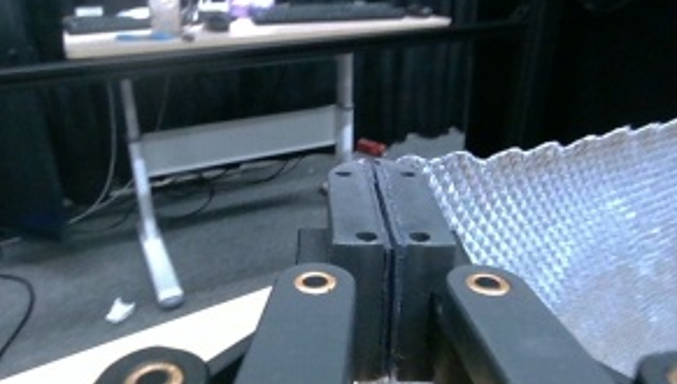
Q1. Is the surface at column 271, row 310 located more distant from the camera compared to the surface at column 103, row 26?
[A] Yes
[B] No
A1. B

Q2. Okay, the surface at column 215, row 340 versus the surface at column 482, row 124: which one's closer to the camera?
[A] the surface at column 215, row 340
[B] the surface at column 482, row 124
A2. A

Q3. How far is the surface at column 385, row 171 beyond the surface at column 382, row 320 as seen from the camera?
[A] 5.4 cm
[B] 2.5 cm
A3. B

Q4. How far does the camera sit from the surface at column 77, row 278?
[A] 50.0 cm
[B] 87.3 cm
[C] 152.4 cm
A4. C

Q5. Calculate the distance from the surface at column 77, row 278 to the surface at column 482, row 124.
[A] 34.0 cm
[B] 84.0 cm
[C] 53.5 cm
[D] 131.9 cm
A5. D

